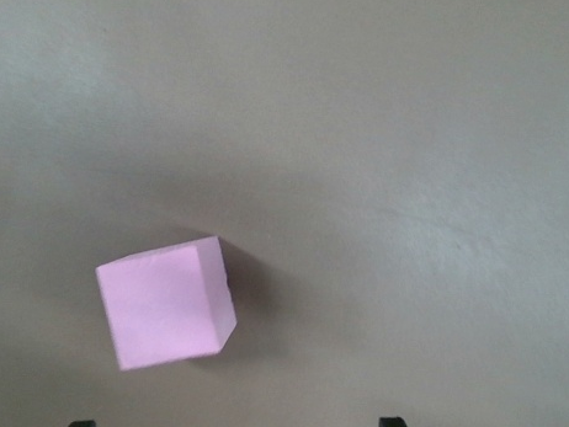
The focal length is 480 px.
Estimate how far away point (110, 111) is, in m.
0.319
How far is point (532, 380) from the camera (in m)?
0.306
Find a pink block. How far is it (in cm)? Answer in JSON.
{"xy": [168, 304], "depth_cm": 26.5}
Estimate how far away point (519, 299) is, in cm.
30.2
